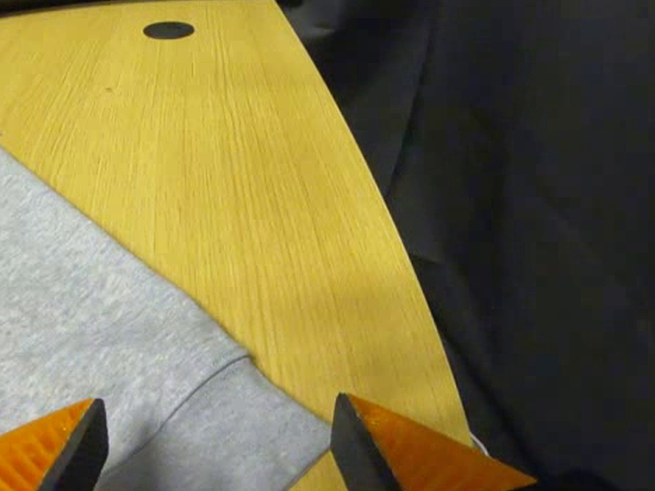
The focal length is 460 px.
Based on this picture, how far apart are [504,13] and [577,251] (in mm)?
368

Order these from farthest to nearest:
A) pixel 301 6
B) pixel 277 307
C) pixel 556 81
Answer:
pixel 301 6 → pixel 556 81 → pixel 277 307

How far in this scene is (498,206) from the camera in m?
0.643

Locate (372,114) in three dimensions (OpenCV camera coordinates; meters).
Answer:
(0.088, -0.259, 0.761)

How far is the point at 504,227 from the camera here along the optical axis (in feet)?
2.100

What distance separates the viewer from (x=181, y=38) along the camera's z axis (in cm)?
40.6

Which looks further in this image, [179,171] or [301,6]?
[301,6]

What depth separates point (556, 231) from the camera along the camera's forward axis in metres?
0.554

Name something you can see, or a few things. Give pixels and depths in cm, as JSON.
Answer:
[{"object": "table", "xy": [223, 168], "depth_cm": 28.4}]

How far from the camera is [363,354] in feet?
0.721

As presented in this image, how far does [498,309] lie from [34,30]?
78.6 cm

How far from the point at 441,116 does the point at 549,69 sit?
234 millimetres

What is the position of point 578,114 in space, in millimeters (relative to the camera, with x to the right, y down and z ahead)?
(323, -172, 475)

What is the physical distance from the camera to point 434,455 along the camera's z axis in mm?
113

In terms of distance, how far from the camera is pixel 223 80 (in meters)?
0.361

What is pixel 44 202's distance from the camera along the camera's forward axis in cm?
22.9

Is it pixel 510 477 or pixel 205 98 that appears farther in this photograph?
pixel 205 98

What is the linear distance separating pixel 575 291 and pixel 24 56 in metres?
0.722
